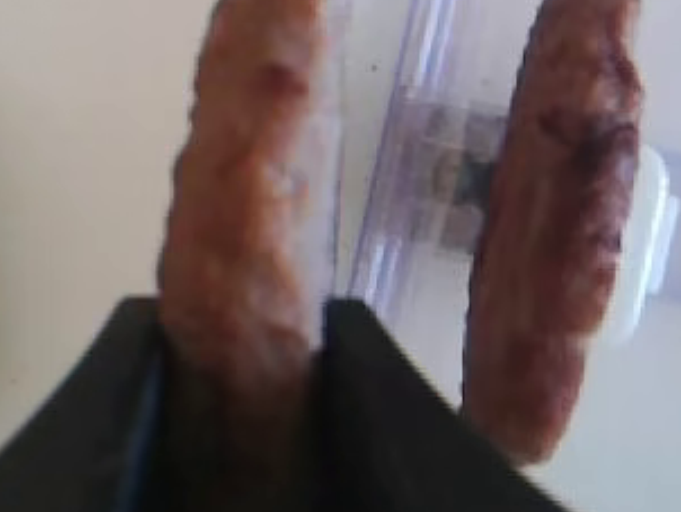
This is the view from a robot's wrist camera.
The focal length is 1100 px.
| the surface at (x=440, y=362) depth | 10.9 in |
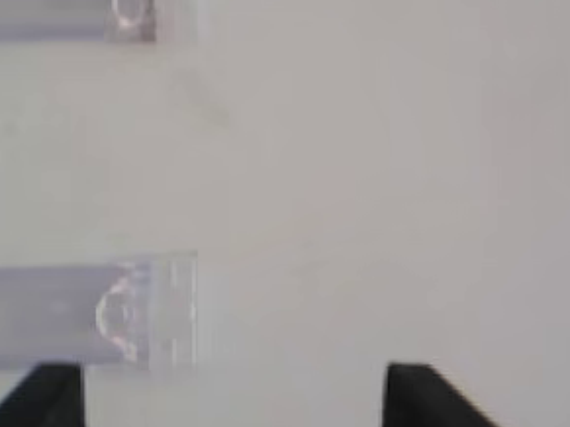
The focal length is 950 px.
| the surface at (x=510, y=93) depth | 14.0 in |
